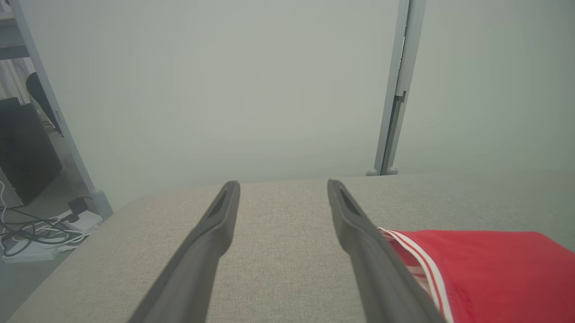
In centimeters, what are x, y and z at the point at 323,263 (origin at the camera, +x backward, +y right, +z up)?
(-26.6, 4.4, -11.1)

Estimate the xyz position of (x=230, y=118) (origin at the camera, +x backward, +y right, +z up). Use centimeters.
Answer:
(-66.0, -17.2, 16.1)

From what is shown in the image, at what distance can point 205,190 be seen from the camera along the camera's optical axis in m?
0.452

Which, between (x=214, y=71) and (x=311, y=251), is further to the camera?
(x=214, y=71)

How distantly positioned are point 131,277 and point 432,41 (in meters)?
0.870

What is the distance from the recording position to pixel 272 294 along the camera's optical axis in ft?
0.771

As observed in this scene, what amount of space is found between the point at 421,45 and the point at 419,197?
0.500 meters

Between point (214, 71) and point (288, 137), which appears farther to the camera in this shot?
point (288, 137)

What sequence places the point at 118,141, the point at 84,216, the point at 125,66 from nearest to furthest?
the point at 125,66
the point at 118,141
the point at 84,216

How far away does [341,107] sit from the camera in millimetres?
678

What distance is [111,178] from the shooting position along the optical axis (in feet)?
2.319

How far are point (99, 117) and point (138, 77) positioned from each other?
0.176 meters

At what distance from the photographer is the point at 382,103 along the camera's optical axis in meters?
0.686

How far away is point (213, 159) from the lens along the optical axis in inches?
27.93

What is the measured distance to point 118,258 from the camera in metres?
0.296

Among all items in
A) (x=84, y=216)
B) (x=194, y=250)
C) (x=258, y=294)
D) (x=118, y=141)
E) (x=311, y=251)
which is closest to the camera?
(x=194, y=250)

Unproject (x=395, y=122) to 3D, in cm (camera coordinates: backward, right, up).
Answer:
(-72.1, 35.8, 16.6)

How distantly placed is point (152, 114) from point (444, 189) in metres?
0.756

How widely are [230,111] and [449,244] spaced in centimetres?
60.1

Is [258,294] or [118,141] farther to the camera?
[118,141]

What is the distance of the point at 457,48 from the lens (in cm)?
62.2

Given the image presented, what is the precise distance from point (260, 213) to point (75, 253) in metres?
0.284

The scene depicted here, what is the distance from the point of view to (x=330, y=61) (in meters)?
0.619
